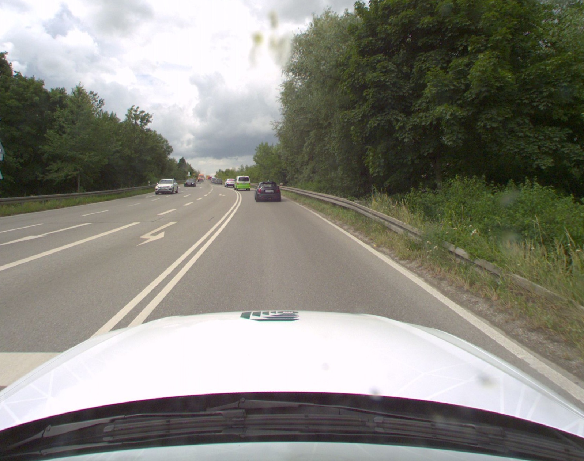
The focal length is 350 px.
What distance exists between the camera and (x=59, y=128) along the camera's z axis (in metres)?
29.2

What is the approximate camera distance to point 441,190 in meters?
12.6

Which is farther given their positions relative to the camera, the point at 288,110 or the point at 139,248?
the point at 288,110

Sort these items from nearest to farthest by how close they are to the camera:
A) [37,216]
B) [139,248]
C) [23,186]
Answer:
[139,248] → [37,216] → [23,186]

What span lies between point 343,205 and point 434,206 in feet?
11.6

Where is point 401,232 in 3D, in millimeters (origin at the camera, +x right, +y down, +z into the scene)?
(2346, 11, 8049)

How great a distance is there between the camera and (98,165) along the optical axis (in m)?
29.1

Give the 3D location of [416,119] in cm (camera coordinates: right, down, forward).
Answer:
(432, -387, 1236)

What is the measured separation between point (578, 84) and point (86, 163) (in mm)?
31215

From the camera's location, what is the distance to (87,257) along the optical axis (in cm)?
700

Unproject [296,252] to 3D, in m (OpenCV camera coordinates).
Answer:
(0.06, 0.42, 7.56)

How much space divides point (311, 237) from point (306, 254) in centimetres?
217

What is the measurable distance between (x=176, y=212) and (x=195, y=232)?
7.44 m

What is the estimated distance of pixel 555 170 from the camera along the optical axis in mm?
13986

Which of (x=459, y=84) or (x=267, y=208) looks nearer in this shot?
(x=459, y=84)

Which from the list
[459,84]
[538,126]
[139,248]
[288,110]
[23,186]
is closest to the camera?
[139,248]

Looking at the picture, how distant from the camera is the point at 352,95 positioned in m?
14.3

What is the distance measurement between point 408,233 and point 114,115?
63351 millimetres

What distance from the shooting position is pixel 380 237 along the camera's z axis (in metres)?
8.28

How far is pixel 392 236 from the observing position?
7.54m

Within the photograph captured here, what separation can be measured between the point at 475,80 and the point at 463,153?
5.65 m

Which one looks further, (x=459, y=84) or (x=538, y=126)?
(x=538, y=126)

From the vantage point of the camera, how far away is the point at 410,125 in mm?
12102
